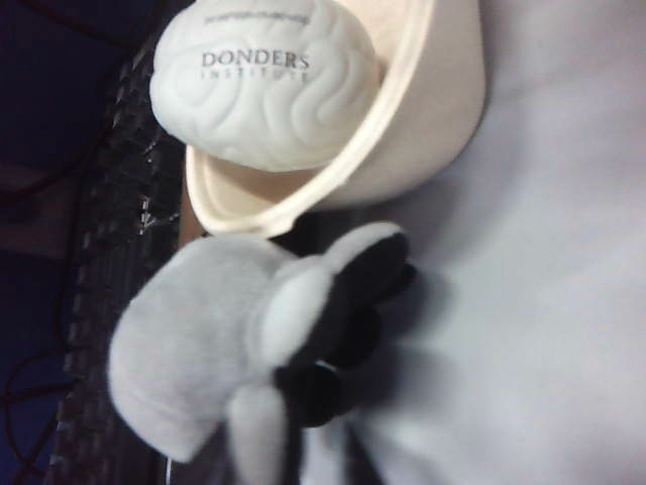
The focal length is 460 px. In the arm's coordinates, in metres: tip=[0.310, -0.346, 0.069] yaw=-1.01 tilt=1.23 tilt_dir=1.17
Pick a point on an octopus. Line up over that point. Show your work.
Octopus: pixel (203, 345)
Spot straight below the gripper: (286, 427)
Error right in the image ~ -0.011 m
Error up in the image ~ 0.016 m
Image right, in the arm's axes = (cos(yaw), sin(yaw)) = (cos(-1.01), sin(-1.01)) = (0.532, -0.847)
Image up, in the arm's axes = (-sin(yaw), cos(yaw)) = (0.847, 0.532)
Move = error right * image right + error up * image up = -0.011 * (0.532, -0.847) + 0.016 * (0.847, 0.532) = (0.008, 0.018) m
Goal = tip + move = (0.310, -0.346) + (0.008, 0.018) = (0.318, -0.328) m
Length of the move = sqrt(0.008**2 + 0.018**2) = 0.01970 m
Lined up before the move (within 0.02 m)? 0.01970 < 0.02, so yes
